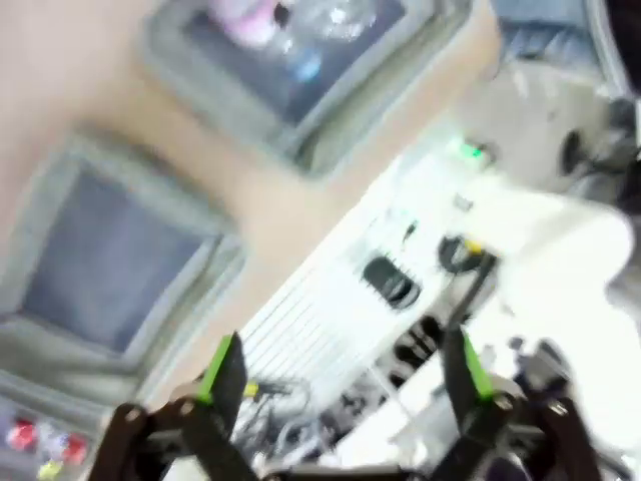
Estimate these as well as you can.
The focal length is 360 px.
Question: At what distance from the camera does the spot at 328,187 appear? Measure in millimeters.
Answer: 439 millimeters

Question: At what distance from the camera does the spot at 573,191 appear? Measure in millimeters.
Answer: 2377 millimeters

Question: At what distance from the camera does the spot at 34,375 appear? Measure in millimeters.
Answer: 299 millimeters

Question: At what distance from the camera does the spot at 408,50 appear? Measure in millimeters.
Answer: 355 millimeters

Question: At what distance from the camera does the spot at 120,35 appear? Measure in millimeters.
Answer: 256 millimeters

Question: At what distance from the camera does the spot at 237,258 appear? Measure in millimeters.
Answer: 356 millimeters

